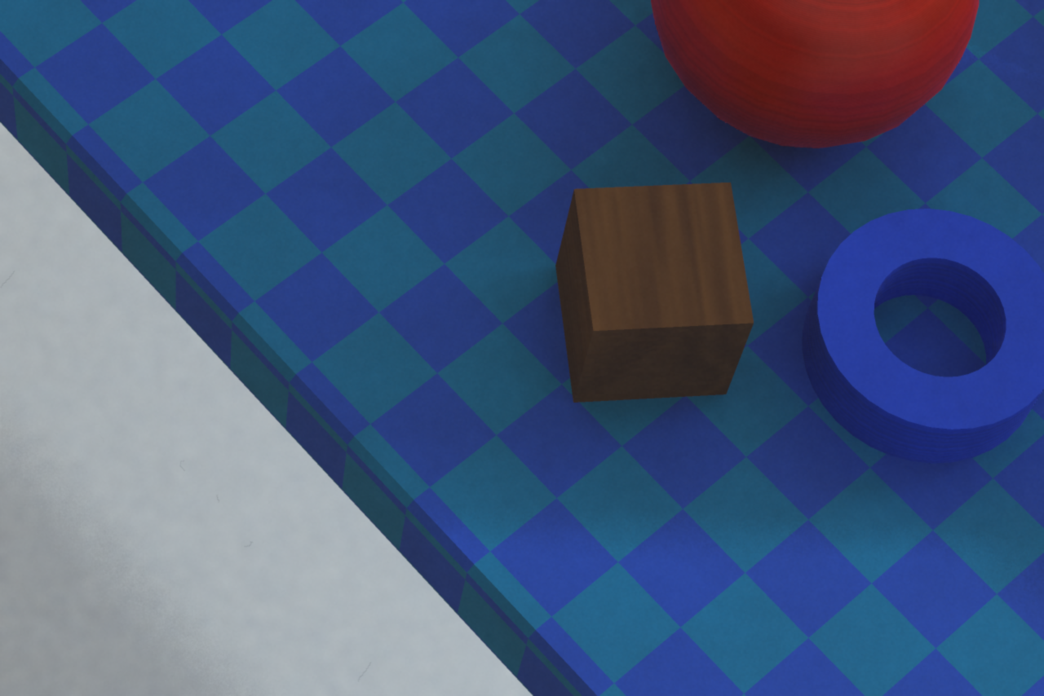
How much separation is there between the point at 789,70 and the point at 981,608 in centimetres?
13.3

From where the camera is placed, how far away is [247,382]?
2.284 feet

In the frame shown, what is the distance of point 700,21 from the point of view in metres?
0.67

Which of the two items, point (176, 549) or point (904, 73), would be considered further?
point (176, 549)

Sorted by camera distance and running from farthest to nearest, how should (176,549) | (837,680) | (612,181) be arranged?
(176,549) → (612,181) → (837,680)

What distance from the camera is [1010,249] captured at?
685mm

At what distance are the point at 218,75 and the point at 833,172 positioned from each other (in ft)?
0.51

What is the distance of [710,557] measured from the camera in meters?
0.66

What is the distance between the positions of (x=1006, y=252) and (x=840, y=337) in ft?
0.16

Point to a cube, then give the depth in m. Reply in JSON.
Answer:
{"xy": [652, 292], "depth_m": 0.648}

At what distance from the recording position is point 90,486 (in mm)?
1484

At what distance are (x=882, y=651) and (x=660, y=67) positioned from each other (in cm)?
16.3

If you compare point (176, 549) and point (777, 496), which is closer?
point (777, 496)

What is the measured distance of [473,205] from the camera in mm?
697

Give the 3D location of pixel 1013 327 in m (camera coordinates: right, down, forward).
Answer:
(0.117, -0.005, 0.675)

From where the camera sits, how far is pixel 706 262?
25.73 inches

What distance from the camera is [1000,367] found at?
2.198 ft

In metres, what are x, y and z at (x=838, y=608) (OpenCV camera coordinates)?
(0.073, 0.060, 0.658)
